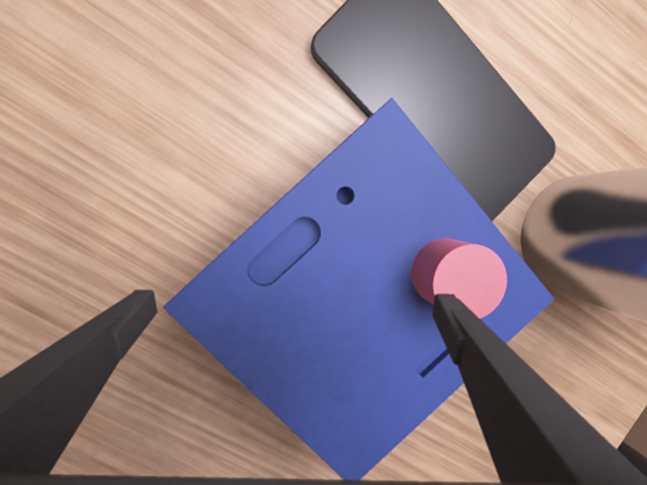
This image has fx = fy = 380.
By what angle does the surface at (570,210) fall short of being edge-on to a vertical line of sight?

2 deg

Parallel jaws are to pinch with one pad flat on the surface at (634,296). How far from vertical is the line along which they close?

89 deg

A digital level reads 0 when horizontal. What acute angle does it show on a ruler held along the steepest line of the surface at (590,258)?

89 deg

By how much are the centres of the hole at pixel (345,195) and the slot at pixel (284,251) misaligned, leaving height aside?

4 cm

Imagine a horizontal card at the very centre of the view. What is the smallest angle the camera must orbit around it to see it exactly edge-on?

81 deg

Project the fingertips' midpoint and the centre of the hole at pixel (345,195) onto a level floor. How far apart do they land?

4 cm

